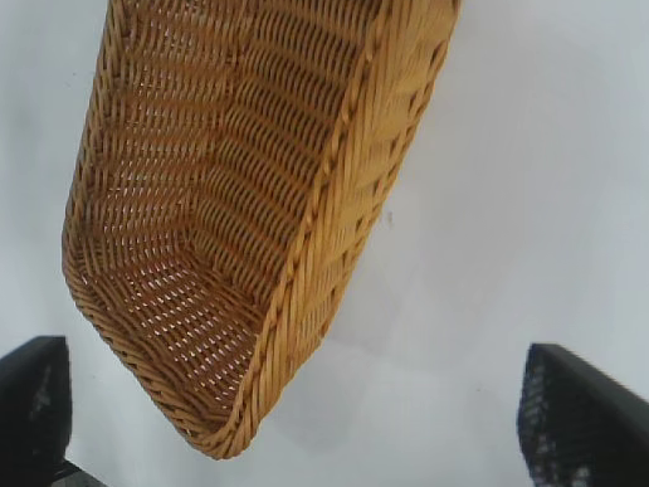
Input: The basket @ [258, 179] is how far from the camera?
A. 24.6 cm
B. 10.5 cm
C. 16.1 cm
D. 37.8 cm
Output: D. 37.8 cm
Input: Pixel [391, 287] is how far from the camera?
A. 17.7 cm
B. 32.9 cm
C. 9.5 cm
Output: B. 32.9 cm
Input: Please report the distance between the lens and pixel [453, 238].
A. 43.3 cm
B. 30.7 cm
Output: B. 30.7 cm
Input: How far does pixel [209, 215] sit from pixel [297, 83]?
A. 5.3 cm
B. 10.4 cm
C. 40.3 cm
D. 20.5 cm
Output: B. 10.4 cm
